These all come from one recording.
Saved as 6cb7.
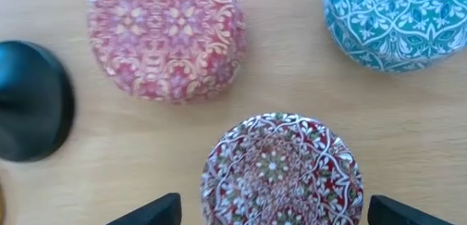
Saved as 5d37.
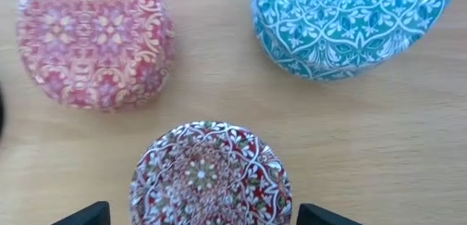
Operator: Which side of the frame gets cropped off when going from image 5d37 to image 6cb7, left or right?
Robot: right
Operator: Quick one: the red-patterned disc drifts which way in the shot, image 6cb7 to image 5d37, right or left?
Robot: left
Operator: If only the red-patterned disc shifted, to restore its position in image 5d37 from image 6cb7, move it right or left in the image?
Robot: left
